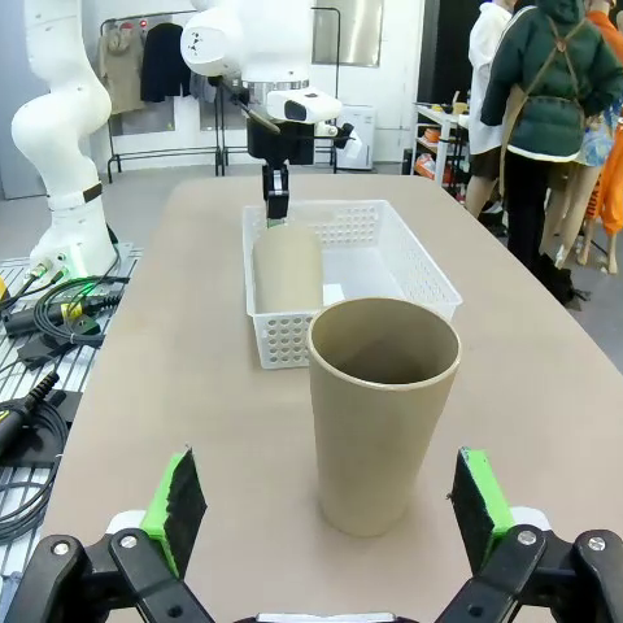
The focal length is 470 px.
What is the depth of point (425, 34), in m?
3.542
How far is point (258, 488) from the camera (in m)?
0.355
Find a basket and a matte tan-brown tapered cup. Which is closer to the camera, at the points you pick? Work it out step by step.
Basket: pixel (373, 253), depth ≈ 70.5 cm
Matte tan-brown tapered cup: pixel (384, 357), depth ≈ 32.3 cm
Compare the depths: 32.3 < 70.5
Closer: matte tan-brown tapered cup
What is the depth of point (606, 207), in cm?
247.3
